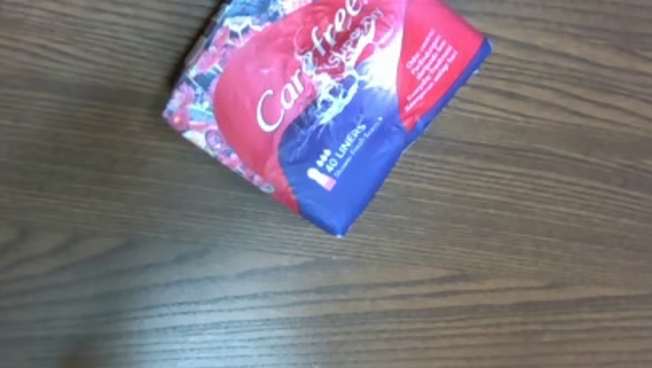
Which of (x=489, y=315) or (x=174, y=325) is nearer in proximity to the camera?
(x=174, y=325)

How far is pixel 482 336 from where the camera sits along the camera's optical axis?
15.21 inches

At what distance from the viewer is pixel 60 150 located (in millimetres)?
297

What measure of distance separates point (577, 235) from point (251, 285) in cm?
23.3

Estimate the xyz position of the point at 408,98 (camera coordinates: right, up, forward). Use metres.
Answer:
(0.040, 0.042, 0.267)

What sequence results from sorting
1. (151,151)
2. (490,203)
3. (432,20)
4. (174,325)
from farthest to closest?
(490,203)
(174,325)
(151,151)
(432,20)

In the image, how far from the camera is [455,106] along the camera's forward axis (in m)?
0.34

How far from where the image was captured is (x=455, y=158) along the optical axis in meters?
0.35

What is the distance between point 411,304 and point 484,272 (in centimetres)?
5.6

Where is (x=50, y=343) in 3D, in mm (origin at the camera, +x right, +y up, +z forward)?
(-180, -104, 321)

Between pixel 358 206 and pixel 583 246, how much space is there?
201 millimetres

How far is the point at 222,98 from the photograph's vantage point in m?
0.26

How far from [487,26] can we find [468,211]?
0.12 m

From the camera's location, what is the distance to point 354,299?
0.36m

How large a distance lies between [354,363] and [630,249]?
0.22 meters

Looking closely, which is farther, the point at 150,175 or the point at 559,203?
the point at 559,203

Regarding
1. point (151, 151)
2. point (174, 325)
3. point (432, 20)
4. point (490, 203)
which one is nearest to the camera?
point (432, 20)

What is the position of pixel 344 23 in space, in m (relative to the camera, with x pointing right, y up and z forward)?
(0.008, 0.077, 0.258)

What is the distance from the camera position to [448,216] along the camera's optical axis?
35.8 centimetres

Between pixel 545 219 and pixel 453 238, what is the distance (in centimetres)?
6.7

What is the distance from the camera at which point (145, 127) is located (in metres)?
0.30

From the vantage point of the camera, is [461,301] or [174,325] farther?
[461,301]

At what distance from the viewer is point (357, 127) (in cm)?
26.5
